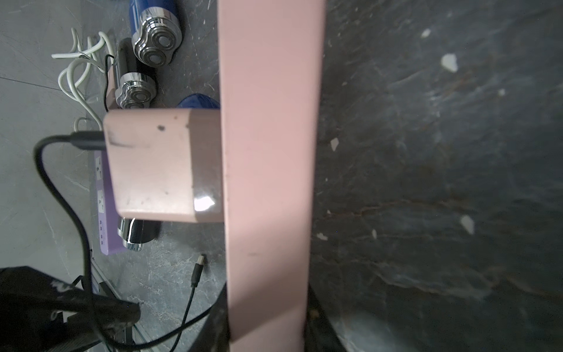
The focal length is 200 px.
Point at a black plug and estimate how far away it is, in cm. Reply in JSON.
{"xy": [198, 268], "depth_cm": 18.5}
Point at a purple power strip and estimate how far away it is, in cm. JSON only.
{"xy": [108, 218], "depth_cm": 30.1}
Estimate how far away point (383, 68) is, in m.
0.089
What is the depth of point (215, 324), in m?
0.072
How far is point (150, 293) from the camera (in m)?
0.275
